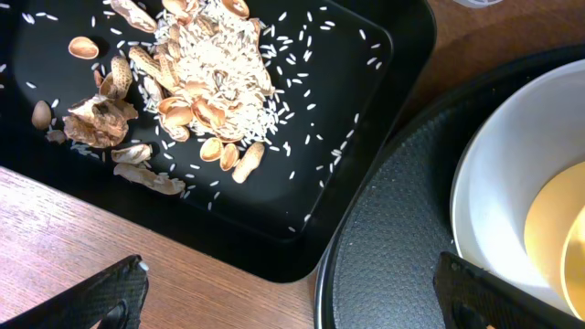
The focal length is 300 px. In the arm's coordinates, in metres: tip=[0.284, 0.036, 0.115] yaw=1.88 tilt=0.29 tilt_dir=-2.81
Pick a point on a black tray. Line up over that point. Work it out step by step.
Black tray: at (254, 233)
Where the gripper would land: (292, 184)
Offset right in the picture ≈ -0.029 m
Offset up in the picture ≈ -0.038 m
Picture right, in the arm's axes = (cos(yaw), sin(yaw)) = (cos(1.88), sin(1.88)) = (-0.304, 0.953)
Picture up, in the arm's axes = (-sin(yaw), cos(yaw)) = (-0.953, -0.304)
Move = offset right · picture right + offset up · picture up = -0.029 · (-0.304, 0.953) + (-0.038) · (-0.953, -0.304) = (0.045, -0.016) m
Target = tip + move = (0.284, 0.036) + (0.045, -0.016) = (0.329, 0.020) m
Distance to move = √(0.045² + (-0.016)²) = 0.048 m
Lined up already (within 0.02 m)? 0.048 ≥ 0.02, so no
